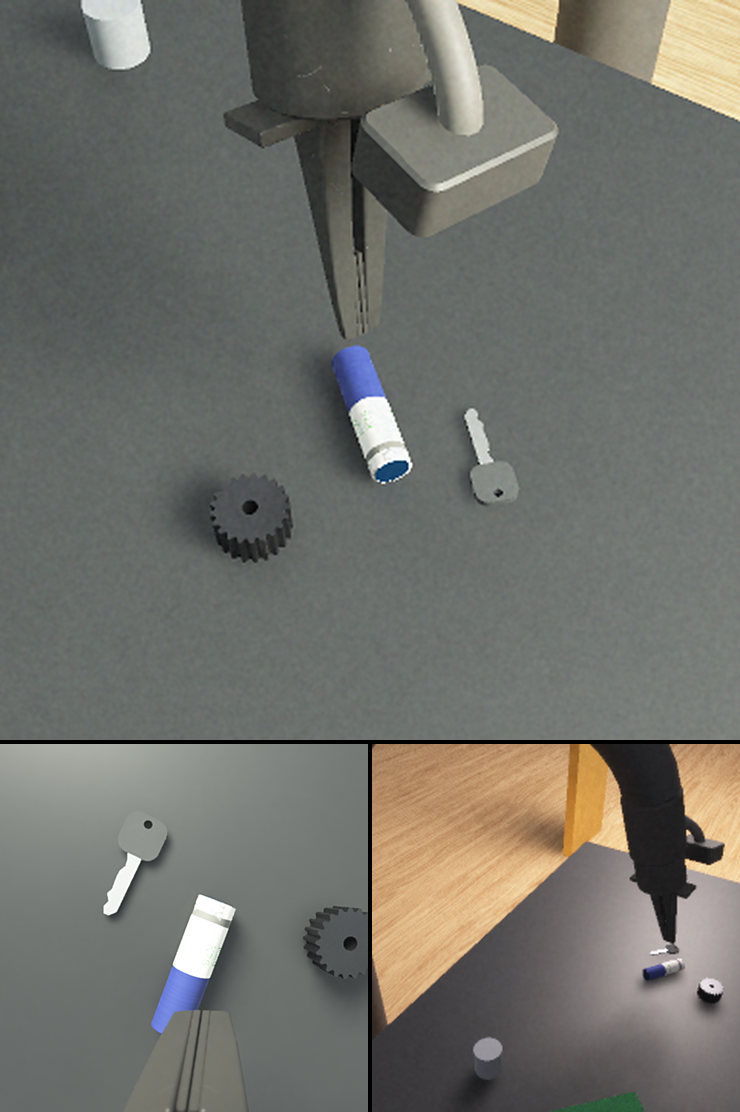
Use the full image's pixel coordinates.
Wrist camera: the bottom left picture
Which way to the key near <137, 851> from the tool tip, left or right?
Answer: Left
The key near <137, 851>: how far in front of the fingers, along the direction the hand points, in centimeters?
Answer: 7.0 centimeters
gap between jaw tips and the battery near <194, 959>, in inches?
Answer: 1.9 inches
